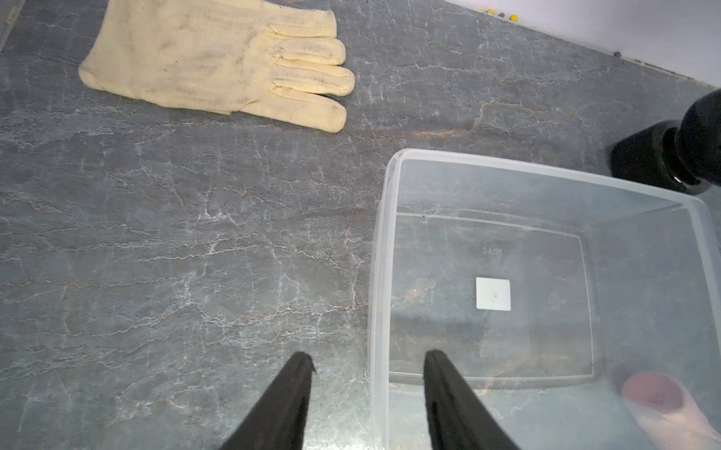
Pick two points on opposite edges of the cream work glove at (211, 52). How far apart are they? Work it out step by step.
Actual span: about 24.8 cm
Edge pixels: (98, 35), (354, 75)
Apparent span = sqrt((354 - 98)^2 + (75 - 35)^2) = 259 px
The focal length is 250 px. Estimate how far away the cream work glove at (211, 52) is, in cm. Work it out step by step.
Depth = focal length * actual span / apparent span = 250 * 24.8 / 259 = 23.9 cm
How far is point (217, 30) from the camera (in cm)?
26.4
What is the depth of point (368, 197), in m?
0.267
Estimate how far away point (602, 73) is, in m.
0.363
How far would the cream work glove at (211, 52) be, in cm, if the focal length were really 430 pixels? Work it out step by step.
Depth = focal length * actual span / apparent span = 430 * 24.8 / 259 = 41.2 cm
